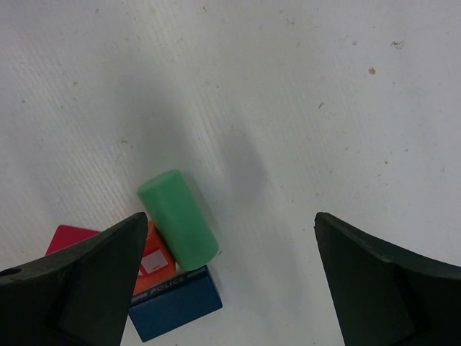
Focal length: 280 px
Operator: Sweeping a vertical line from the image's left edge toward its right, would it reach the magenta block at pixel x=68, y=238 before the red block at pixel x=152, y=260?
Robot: yes
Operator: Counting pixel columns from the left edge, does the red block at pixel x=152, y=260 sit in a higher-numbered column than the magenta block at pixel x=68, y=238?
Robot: yes
